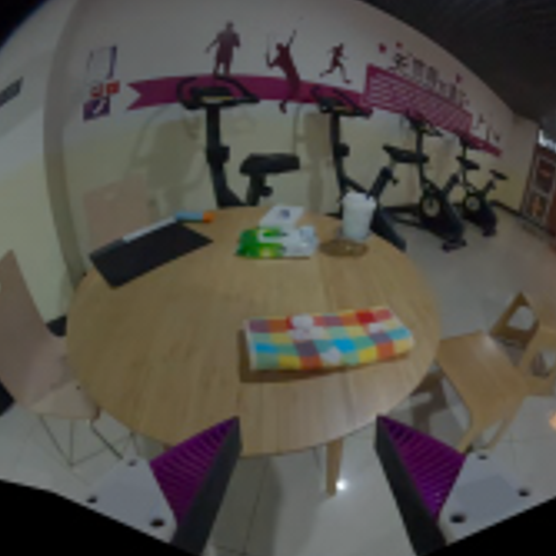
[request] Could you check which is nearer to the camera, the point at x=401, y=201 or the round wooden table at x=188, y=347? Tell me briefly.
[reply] Looks like the round wooden table at x=188, y=347.
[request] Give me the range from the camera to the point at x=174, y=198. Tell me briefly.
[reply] 2.21 m.
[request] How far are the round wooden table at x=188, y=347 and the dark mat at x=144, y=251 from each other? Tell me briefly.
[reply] Around 0.42 m.
